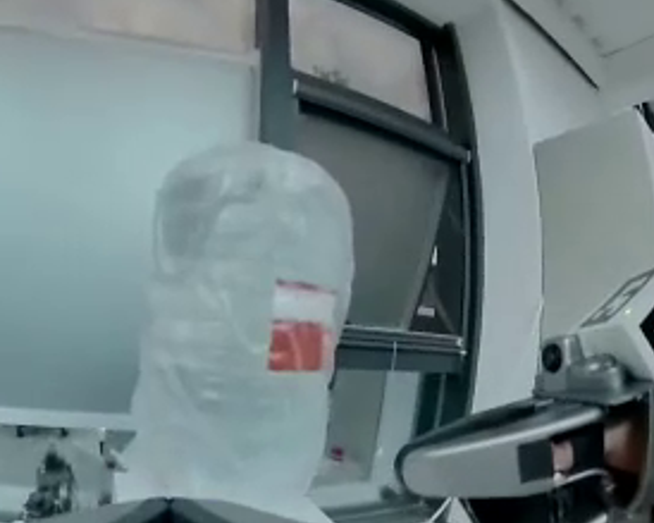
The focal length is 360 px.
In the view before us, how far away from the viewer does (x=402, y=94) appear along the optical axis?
1658mm

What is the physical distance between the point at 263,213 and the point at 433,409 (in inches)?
56.99

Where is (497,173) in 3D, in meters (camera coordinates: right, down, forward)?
(0.702, -0.362, 1.555)

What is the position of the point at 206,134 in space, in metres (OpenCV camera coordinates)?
(-0.343, -0.400, 1.062)

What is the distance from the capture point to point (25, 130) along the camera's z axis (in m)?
0.76

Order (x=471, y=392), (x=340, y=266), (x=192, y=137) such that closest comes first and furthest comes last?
(x=340, y=266) < (x=192, y=137) < (x=471, y=392)

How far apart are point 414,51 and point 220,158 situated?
67.94 inches

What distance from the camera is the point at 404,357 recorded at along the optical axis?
1.33 meters

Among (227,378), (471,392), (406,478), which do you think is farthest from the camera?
(471,392)

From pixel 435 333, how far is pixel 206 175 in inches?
53.44

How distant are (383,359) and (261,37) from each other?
115.6cm

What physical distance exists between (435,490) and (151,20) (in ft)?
4.56

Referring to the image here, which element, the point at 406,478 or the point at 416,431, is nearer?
the point at 406,478

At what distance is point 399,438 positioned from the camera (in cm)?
150.7

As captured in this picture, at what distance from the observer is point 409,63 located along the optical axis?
1730 mm

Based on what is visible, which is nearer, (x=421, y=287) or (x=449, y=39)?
(x=421, y=287)

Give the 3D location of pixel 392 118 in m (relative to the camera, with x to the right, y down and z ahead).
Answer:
(0.256, -0.520, 1.388)

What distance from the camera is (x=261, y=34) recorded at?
1178 mm

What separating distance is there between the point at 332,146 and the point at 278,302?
1041 mm

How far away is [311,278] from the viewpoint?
413mm

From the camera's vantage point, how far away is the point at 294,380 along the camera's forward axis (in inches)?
15.28

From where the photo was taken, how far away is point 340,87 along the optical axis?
1279 millimetres

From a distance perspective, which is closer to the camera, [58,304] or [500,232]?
[58,304]
